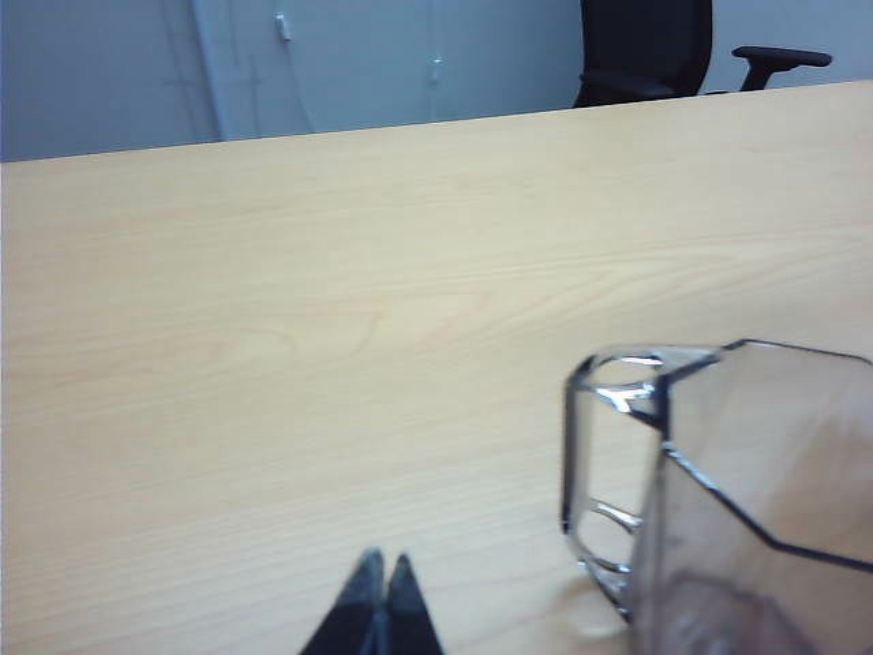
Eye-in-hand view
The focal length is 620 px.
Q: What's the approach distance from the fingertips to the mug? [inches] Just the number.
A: 1.2
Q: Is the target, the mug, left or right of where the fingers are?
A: right
